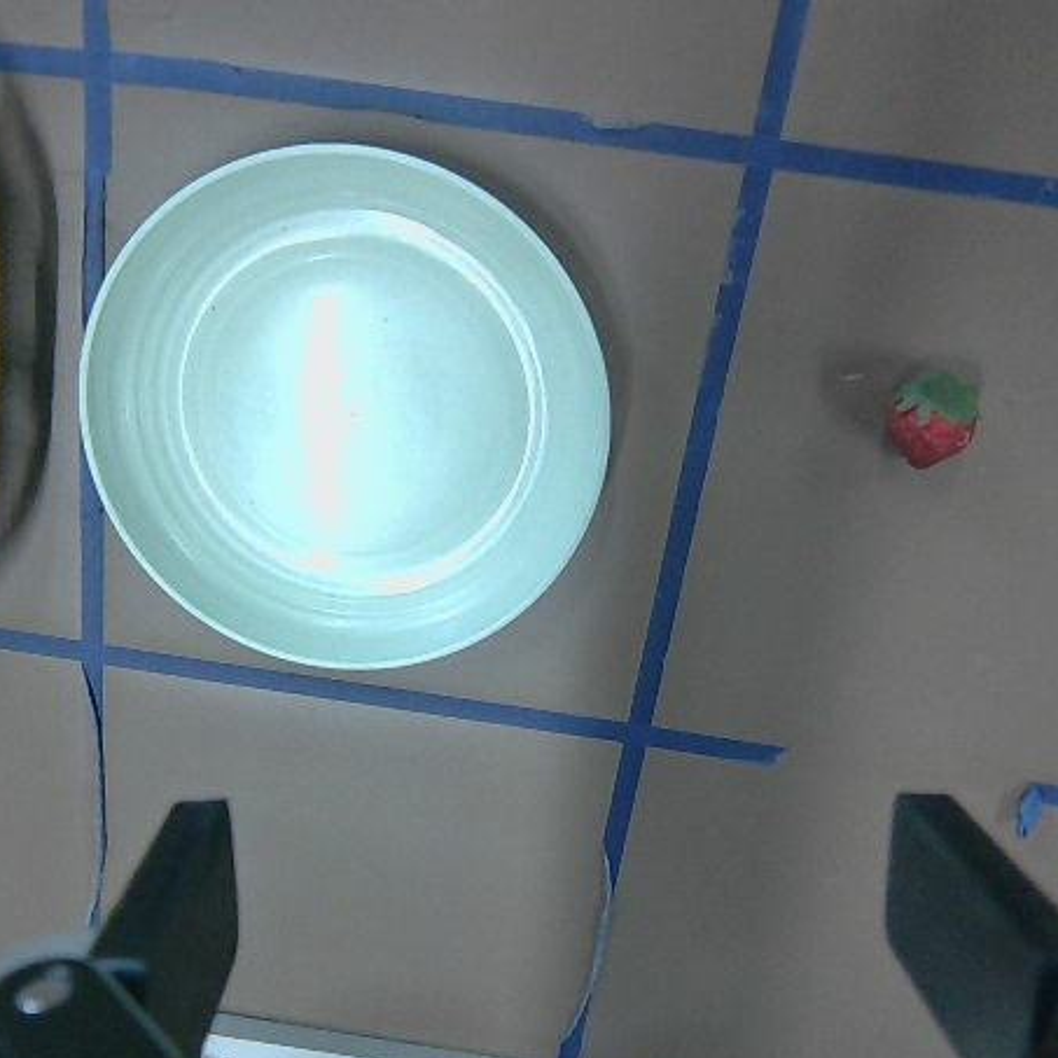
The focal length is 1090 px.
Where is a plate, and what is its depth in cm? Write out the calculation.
Pixel: (346, 379)
Edges: (82, 406), (608, 406)
Apparent size = 608 - 82 = 526 px
Actual size ≈ 19.3 cm
Depth = focal length × actual size / apparent size = 1090 × 19.3 / 526 = 40.0 cm
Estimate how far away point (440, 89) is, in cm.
38.0
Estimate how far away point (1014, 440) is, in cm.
40.9
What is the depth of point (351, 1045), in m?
0.533
